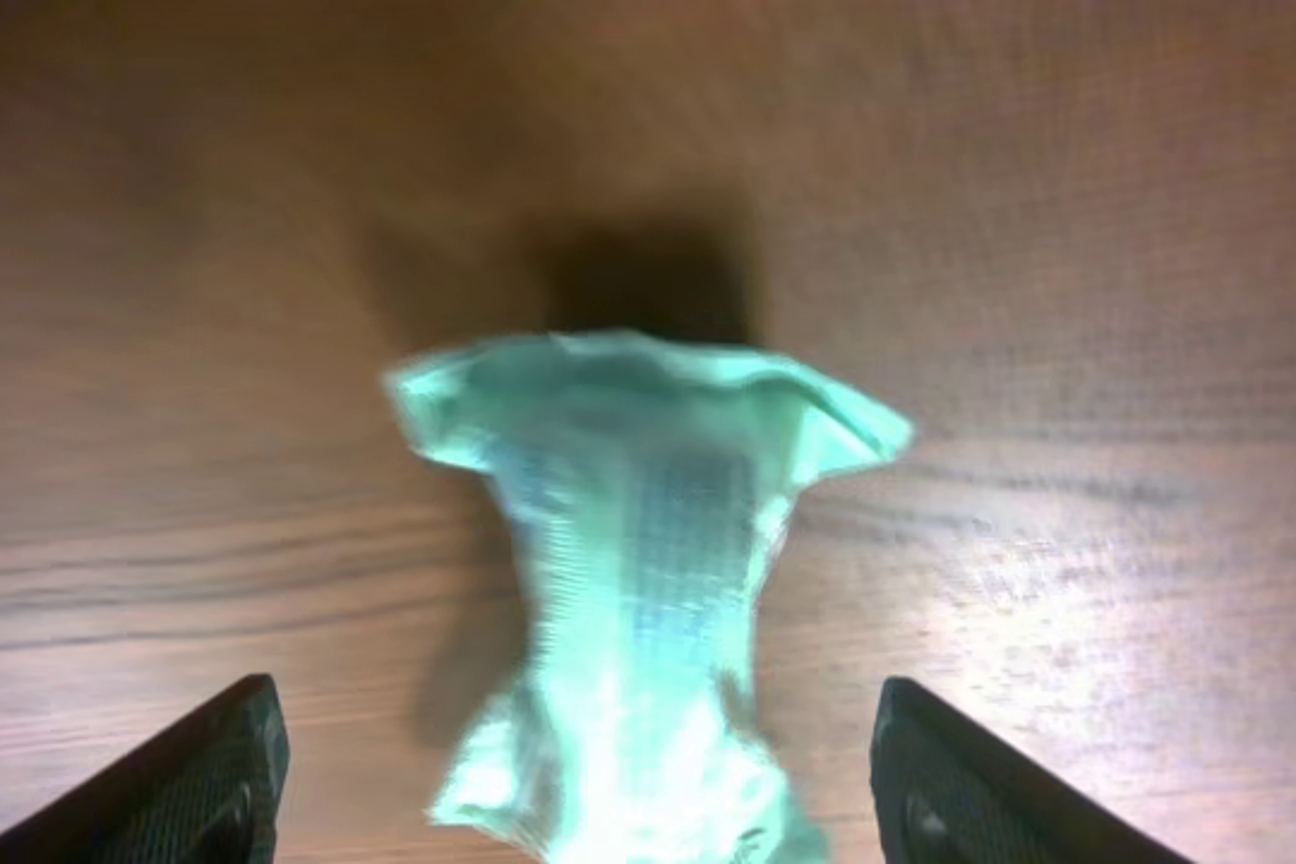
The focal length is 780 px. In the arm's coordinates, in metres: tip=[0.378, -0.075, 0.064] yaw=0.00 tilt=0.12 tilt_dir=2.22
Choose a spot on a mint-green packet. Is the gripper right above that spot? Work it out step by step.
Mint-green packet: pixel (649, 442)
Where the gripper would land: (595, 589)
Offset right in the image ≈ 0.007 m
Offset up in the image ≈ 0.022 m
Image right, in the arm's axes = (cos(yaw), sin(yaw)) = (cos(0.00), sin(0.00)) = (1.000, 0.000)
Image up, in the arm's axes = (-sin(yaw), cos(yaw)) = (0.000, 1.000)
Move = offset right · image right + offset up · image up = 0.007 · (1.000, 0.000) + 0.022 · (0.000, 1.000) = (0.007, 0.022) m
Goal = tip + move = (0.378, -0.075) + (0.007, 0.022) = (0.385, -0.053) m
Distance to move = √(0.007² + 0.022²) = 0.023 m
Lined up (within 0.02 m)? 0.023 ≥ 0.02, so no
